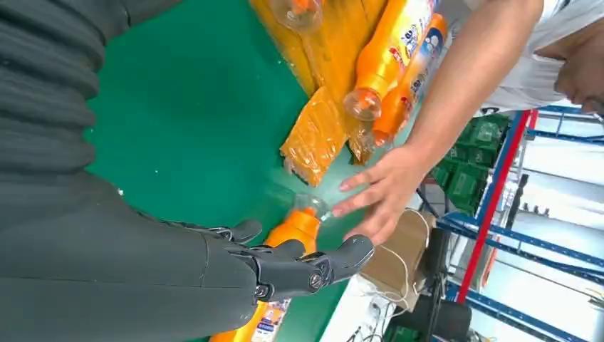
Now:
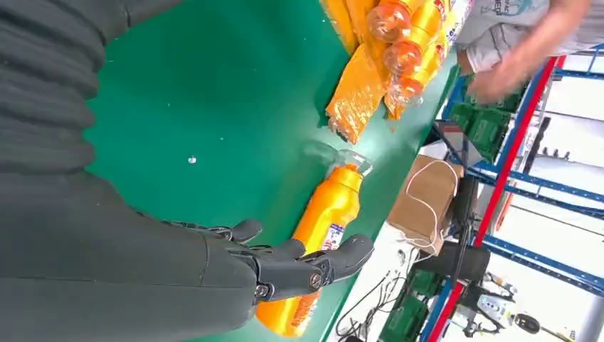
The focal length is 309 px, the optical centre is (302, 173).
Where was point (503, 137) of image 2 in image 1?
[482, 191]
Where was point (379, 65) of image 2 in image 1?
[341, 110]
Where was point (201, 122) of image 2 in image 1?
[132, 153]
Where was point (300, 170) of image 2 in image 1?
[252, 211]
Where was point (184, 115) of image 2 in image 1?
[111, 143]
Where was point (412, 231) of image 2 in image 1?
[382, 283]
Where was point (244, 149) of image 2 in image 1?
[184, 185]
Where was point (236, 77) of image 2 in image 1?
[177, 108]
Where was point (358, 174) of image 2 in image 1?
[316, 219]
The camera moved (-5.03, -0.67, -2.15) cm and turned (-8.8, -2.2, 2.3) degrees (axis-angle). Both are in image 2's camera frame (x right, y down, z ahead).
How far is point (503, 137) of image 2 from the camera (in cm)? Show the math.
In image 1: (482, 191)
Lens distortion: small
Without the rotation = (482, 191) rotated by (8.8, 2.2, -2.3) degrees = (499, 136)
Shift in x = 499 - 503 = -4 px, too small to triangulate
Depth by eye ≈ 256.5 cm
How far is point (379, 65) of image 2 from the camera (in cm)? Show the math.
In image 1: (341, 110)
Lens distortion: small
Without the rotation = (341, 110) rotated by (8.8, 2.2, -2.3) degrees = (352, 56)
Shift in x = 352 - 379 = -27 px
Pixels from centre = 352 - 302 = 50 px
Depth = (focal length * move right - pixels from centre * move ahead) / shift = (309 * (-5.03) - 50 * (-2.15)) / (-27) = (-1554.27 - (-107.5)) / (-27) = -1446.77 / (-27) = 53.6 cm
